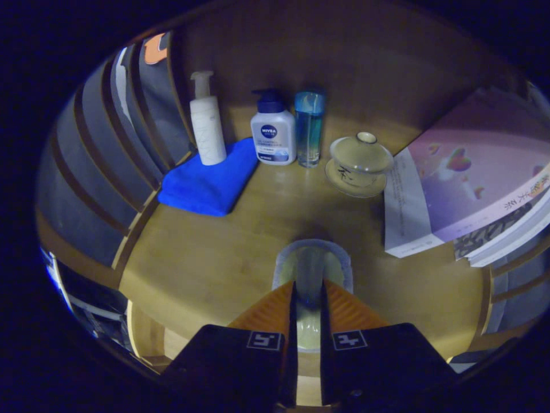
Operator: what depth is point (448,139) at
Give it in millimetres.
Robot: 118
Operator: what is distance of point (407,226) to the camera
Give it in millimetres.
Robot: 150
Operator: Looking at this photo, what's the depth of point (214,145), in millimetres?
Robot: 263
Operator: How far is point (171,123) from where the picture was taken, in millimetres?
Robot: 252
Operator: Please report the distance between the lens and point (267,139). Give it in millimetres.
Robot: 233
